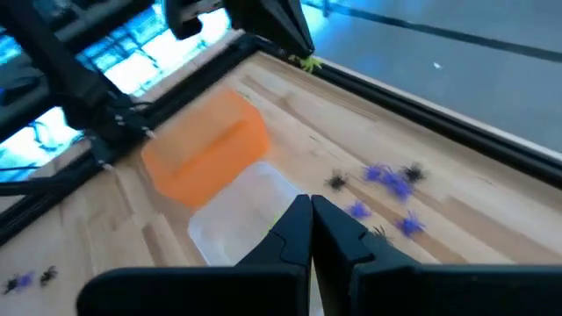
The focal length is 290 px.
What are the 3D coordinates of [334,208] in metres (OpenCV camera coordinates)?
(0.015, 0.016, 0.091)

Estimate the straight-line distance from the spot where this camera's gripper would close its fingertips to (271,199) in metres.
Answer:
0.299

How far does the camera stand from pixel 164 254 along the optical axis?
41.0 centimetres

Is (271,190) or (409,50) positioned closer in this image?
(271,190)

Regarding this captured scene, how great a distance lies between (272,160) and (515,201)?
30.8 cm

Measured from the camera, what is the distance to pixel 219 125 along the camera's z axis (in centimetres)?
52.6

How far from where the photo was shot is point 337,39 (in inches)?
85.84

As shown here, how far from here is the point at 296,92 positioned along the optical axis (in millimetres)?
532

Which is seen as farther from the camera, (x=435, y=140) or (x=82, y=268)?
(x=82, y=268)

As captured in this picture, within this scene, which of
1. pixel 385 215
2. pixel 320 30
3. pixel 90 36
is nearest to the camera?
pixel 385 215

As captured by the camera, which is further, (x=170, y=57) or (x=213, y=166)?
(x=170, y=57)

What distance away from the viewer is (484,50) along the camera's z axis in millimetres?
1616

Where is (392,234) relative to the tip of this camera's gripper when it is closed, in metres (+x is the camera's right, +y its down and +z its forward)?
(0.109, 0.068, 0.213)

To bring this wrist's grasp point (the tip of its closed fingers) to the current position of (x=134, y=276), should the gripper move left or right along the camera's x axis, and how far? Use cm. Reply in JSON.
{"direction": "left", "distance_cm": 2.9}

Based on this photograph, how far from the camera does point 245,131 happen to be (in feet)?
1.383

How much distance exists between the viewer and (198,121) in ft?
1.677

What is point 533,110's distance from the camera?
1291 millimetres

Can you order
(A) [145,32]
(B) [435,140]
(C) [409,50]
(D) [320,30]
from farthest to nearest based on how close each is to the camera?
1. (A) [145,32]
2. (D) [320,30]
3. (C) [409,50]
4. (B) [435,140]

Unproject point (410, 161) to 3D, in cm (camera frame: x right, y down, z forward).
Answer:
(16.1, 0.5, 36.9)

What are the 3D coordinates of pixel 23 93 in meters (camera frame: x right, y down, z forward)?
(-0.772, -0.189, 0.827)

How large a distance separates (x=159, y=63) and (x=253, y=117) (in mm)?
2928

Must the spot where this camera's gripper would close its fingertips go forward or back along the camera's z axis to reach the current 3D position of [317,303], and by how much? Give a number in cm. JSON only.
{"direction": "forward", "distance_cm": 19.5}

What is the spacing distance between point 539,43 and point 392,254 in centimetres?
205.7

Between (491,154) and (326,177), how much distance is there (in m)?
0.200

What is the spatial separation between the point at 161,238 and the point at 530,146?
0.498 meters

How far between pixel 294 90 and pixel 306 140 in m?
0.133

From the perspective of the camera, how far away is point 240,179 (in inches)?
14.18
